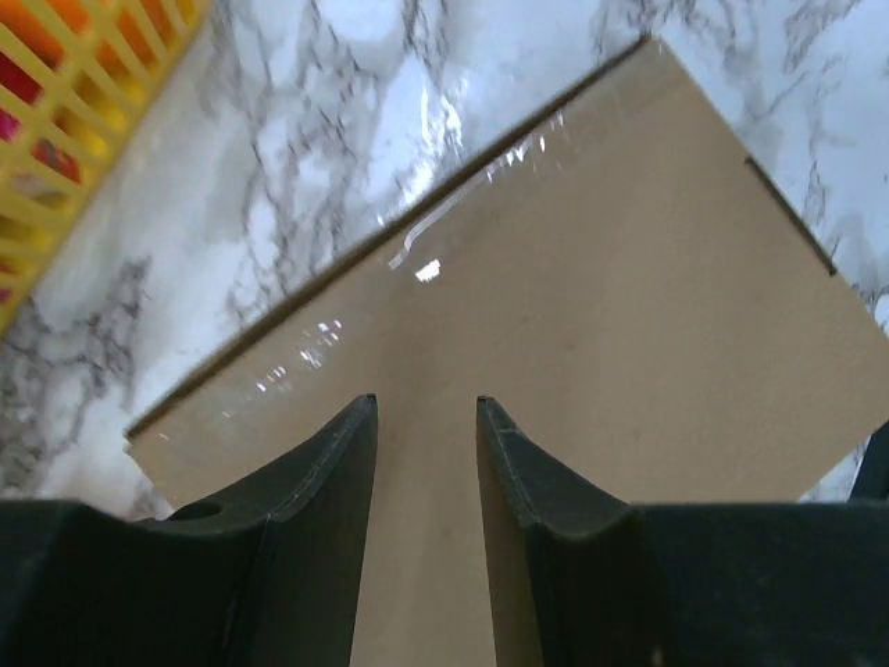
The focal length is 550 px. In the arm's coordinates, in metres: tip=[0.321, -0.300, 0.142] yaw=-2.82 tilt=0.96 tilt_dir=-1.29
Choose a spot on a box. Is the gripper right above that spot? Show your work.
Box: at (616, 278)
Going straight down, the gripper lands at: (422, 402)
Gap right in the picture ≈ 0.075 m
Gap up in the picture ≈ 0.048 m
Picture right, in the arm's axes = (cos(yaw), sin(yaw)) = (cos(-2.82), sin(-2.82)) = (-0.949, -0.316)
Picture up, in the arm's axes = (-sin(yaw), cos(yaw)) = (0.316, -0.949)
Move = gap right · picture right + gap up · picture up = 0.075 · (-0.949, -0.316) + 0.048 · (0.316, -0.949) = (-0.056, -0.069) m
Target = tip + move = (0.321, -0.300) + (-0.056, -0.069) = (0.265, -0.369) m
Length of the move = √((-0.056)² + (-0.069)²) = 0.089 m
Lined up (within 0.02 m)? 0.089 ≥ 0.02, so no
